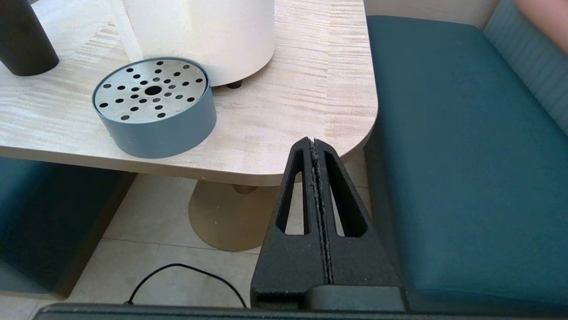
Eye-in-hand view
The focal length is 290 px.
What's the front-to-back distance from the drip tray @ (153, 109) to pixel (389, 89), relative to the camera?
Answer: 59.2 centimeters
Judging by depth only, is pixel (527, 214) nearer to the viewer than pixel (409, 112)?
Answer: yes
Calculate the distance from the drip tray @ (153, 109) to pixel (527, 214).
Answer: 73.0 centimeters
